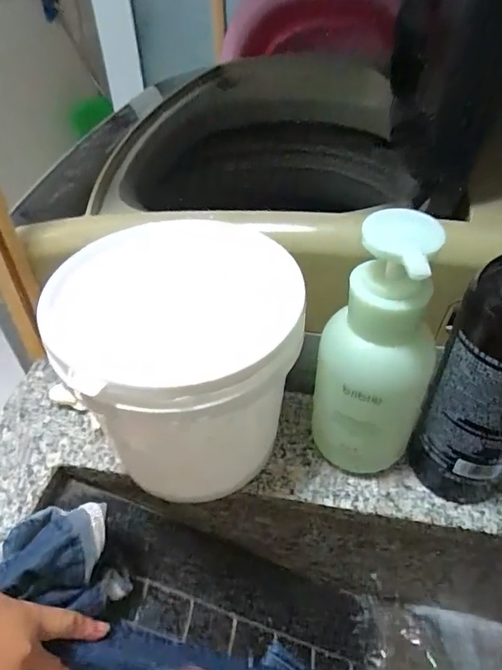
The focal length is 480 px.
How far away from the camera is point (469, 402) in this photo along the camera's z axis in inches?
11.50

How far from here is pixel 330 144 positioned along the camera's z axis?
0.71 metres

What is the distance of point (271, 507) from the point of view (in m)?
0.39

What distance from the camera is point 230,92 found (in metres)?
0.66

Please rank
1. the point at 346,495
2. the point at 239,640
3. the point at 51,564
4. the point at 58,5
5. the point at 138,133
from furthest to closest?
the point at 58,5 → the point at 138,133 → the point at 239,640 → the point at 346,495 → the point at 51,564

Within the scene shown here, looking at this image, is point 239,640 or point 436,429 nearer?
point 436,429

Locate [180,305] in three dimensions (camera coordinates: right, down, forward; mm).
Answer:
(-56, -24, 383)

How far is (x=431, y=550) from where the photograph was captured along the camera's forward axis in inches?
15.10

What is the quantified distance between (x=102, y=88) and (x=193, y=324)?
165.0 cm

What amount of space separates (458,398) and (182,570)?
0.27 m

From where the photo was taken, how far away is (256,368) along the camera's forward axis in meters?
0.26

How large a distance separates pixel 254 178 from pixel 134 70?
0.48 metres

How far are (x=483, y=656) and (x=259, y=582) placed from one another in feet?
0.71

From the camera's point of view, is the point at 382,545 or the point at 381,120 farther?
the point at 381,120

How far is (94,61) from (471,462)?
1.77 meters

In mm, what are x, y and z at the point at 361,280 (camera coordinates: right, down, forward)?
(65, -32, 281)

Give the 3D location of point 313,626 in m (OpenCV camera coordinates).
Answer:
(0.057, 0.268, 0.439)

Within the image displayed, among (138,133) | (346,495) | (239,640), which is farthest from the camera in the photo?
(138,133)

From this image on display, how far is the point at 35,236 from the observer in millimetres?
425

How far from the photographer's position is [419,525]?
1.155 feet

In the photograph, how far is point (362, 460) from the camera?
1.153 ft

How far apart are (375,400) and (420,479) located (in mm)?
107
